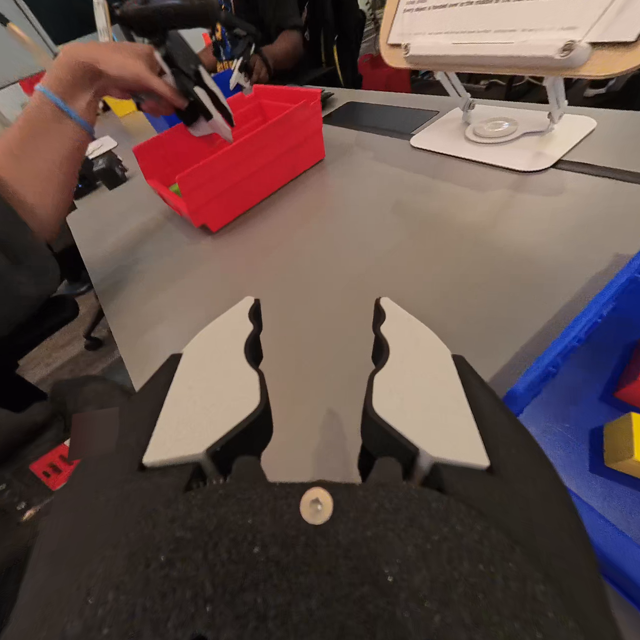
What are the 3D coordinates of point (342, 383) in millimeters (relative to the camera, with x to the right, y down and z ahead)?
(21, 60, 254)

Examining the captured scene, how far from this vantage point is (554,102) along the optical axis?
351mm

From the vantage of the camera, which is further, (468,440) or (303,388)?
(303,388)

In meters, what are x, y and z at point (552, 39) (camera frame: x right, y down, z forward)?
(0.226, -0.272, 0.261)

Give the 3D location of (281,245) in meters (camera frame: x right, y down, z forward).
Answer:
(-0.057, -0.110, 0.396)

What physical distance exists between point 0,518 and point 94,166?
0.80 metres

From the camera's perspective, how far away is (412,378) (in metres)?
0.08

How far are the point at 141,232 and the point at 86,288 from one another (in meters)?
1.60

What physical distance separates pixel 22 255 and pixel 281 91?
48.9 centimetres

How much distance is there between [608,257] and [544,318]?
0.10m

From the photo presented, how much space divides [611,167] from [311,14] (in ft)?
4.84

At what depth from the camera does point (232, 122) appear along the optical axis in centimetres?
50.1

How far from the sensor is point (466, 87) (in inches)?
82.36

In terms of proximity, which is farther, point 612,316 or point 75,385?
point 75,385

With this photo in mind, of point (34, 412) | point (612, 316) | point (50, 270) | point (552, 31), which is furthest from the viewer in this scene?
point (50, 270)

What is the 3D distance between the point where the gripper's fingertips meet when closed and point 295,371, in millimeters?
144

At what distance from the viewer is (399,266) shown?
32.2cm

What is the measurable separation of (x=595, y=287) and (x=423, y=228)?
18.2 cm

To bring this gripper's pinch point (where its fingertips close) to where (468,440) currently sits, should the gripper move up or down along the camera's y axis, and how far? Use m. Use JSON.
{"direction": "down", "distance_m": 0.039}

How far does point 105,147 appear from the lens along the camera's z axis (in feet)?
3.31

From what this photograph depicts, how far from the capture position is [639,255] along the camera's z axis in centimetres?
15.2

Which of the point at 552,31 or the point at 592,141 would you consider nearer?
the point at 552,31

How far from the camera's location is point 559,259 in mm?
279

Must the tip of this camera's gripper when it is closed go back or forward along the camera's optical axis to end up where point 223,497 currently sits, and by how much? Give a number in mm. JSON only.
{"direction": "back", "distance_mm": 93}

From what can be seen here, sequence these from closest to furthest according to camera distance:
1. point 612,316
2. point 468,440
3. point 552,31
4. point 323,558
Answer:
point 323,558, point 468,440, point 612,316, point 552,31

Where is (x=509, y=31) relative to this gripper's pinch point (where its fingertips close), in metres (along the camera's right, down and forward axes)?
(0.206, -0.303, 0.148)

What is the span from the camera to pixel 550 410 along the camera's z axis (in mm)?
203
